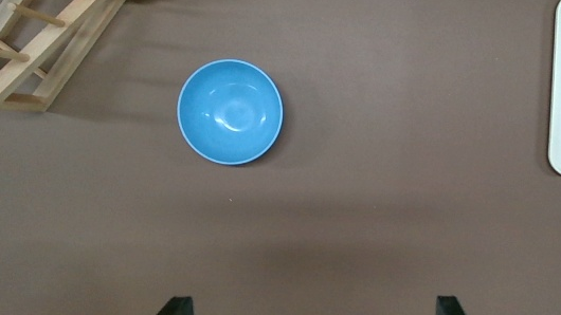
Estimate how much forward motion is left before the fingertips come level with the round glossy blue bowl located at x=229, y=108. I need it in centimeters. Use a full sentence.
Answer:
The approach-axis offset between the TCP and the round glossy blue bowl located at x=229, y=108 is 40.5cm.
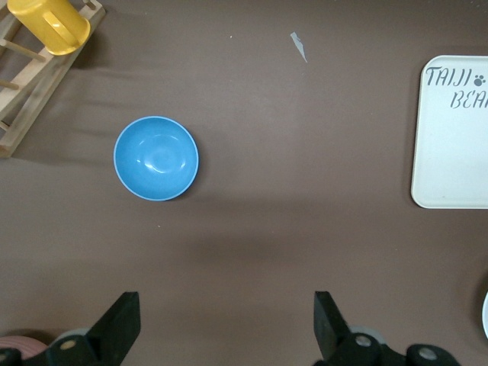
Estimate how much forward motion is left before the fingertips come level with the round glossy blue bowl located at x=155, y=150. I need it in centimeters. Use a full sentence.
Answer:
The approach-axis offset between the TCP and the round glossy blue bowl located at x=155, y=150 is 34.7cm.
